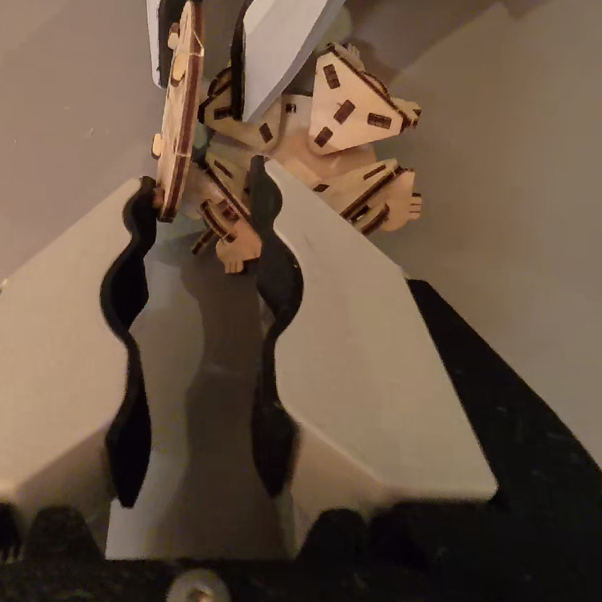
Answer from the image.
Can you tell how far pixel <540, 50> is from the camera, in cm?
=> ~20 cm
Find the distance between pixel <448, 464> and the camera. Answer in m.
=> ~0.07 m
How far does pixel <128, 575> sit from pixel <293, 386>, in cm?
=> ~3 cm
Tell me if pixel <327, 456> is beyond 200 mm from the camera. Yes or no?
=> No
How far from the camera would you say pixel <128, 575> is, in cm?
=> ~5 cm
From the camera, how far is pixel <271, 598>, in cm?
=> ~5 cm
